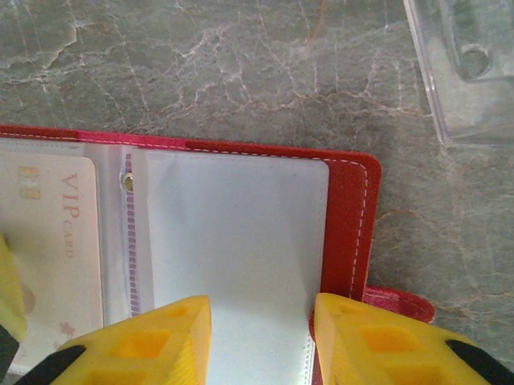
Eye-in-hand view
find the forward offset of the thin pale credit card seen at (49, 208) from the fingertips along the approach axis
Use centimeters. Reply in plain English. Along the tool axis, the thin pale credit card seen at (49, 208) sits beyond the tool tip by 2.7 cm.
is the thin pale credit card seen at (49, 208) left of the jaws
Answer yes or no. yes
